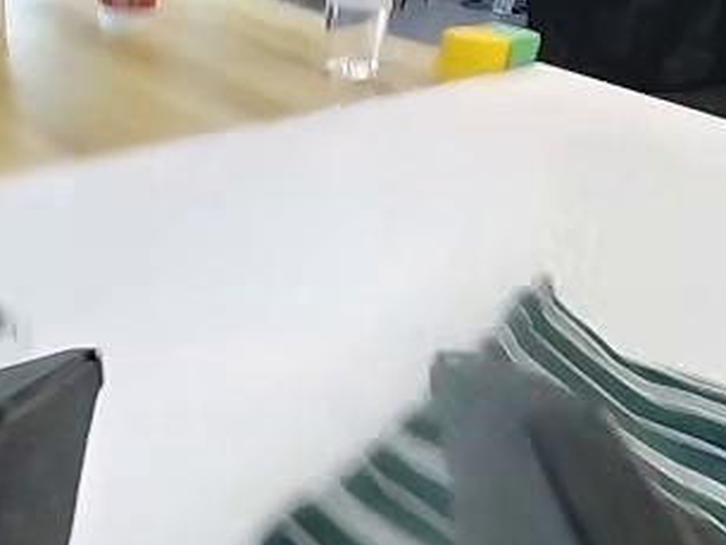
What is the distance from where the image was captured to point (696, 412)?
0.962 ft

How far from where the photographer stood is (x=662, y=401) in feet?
0.976

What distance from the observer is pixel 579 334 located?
0.335 meters

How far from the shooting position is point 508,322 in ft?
1.104

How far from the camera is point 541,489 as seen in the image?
6.9cm
